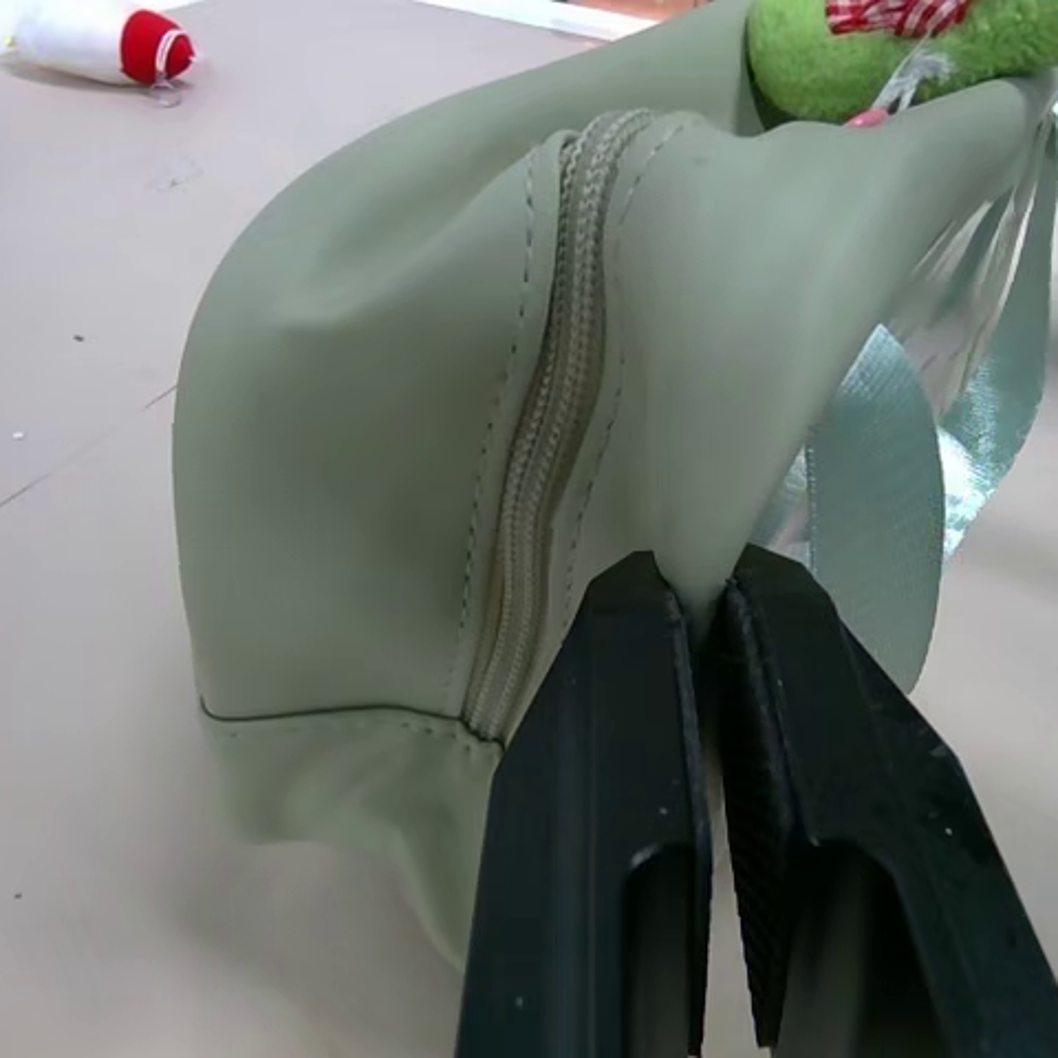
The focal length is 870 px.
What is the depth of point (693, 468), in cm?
8.8
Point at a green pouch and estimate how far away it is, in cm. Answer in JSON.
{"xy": [538, 340], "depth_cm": 10.3}
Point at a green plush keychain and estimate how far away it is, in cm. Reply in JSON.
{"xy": [834, 60], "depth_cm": 14.4}
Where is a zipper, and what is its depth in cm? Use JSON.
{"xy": [563, 391], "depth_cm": 10.5}
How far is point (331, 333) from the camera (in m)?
0.106
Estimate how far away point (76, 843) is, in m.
0.192
